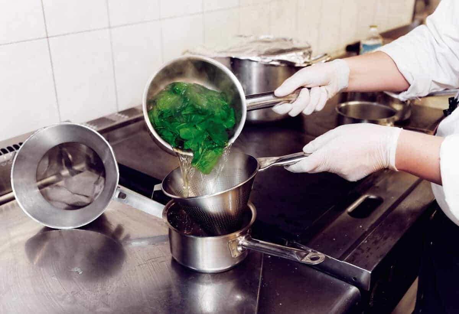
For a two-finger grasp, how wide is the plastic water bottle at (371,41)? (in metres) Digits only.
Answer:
0.05
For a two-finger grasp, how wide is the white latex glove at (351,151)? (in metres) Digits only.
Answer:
0.10
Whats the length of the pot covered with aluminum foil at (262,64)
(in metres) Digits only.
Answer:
0.34
